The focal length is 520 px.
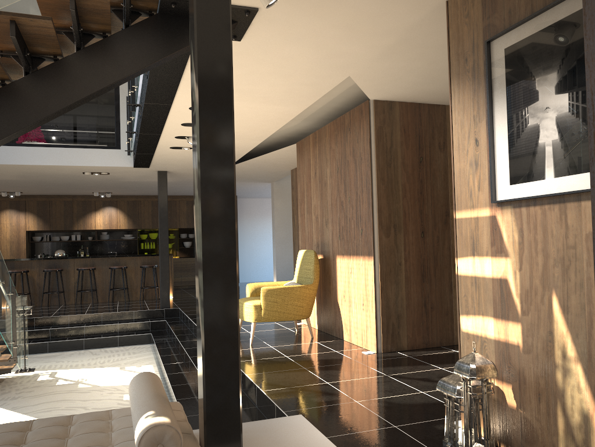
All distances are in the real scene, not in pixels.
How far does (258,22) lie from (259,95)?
1.71 meters

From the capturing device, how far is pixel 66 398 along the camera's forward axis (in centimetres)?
600

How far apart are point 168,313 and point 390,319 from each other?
5.71 meters

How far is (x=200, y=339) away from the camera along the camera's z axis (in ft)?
7.96

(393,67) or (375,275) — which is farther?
(375,275)

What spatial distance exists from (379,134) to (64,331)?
6756 mm

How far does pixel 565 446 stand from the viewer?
8.08 ft

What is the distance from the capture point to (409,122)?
5.64 m

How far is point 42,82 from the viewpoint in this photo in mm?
3058

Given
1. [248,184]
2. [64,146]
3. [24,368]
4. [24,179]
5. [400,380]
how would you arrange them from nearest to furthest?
[400,380], [24,368], [64,146], [24,179], [248,184]

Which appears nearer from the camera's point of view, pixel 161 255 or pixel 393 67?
pixel 393 67

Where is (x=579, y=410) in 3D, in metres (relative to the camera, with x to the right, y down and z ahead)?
(1.30, 0.83, 2.39)

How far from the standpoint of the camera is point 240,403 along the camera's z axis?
2418 millimetres

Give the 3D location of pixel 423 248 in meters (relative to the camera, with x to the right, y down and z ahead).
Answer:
(1.38, 0.19, 5.65)

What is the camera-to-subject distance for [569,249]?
2.42 metres

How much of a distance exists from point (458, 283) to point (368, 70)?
2225mm

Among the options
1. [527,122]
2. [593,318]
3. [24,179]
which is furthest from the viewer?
[24,179]

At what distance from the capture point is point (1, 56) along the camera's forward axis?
9.97ft

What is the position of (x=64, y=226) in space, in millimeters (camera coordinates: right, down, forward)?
(-6335, -105, 14026)

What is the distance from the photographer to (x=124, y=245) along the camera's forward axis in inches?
601

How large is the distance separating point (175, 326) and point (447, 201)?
5296mm

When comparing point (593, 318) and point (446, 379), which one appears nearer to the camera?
point (593, 318)

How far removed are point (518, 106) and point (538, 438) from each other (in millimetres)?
1701
